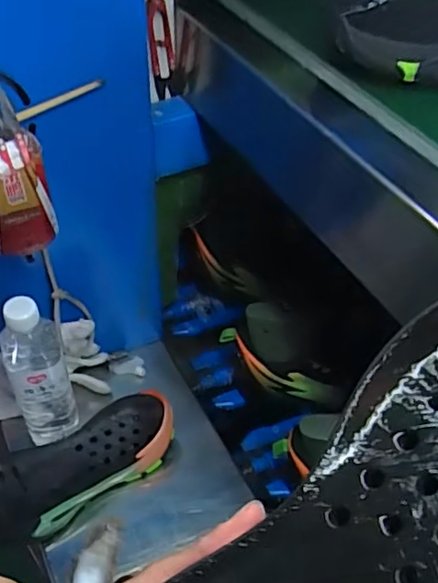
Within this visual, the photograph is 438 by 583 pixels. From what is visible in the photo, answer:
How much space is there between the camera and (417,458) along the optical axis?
0.748 ft

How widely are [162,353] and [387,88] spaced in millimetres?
452

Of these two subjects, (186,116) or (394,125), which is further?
(186,116)

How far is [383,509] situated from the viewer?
22.1 centimetres

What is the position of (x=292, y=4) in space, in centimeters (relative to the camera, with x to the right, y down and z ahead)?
(6.4, -26.3, 61.9)

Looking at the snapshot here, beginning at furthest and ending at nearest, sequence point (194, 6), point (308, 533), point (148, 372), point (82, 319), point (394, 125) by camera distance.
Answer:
point (148, 372) > point (82, 319) > point (194, 6) > point (394, 125) > point (308, 533)

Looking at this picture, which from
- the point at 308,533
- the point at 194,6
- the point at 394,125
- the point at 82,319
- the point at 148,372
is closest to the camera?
the point at 308,533

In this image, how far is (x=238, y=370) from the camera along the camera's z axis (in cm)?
78.5

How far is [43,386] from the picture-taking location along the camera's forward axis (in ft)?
1.898

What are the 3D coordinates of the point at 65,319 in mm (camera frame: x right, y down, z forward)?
(-181, 34, 684)

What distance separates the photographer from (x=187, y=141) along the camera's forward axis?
0.624m

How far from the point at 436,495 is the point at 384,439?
0.094 ft

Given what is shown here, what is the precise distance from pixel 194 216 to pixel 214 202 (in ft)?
0.147

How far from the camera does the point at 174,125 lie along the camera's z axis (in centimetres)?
60.7

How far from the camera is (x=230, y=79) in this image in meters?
0.625

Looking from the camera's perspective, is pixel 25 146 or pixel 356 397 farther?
pixel 25 146

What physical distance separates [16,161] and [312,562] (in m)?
0.417

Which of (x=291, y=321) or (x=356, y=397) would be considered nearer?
(x=356, y=397)

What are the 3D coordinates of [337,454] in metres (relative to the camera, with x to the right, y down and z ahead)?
(0.047, 0.065, 0.234)

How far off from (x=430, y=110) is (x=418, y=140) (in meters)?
0.022

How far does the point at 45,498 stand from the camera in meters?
0.608

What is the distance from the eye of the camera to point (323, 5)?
0.616 m

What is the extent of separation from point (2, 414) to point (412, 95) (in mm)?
533
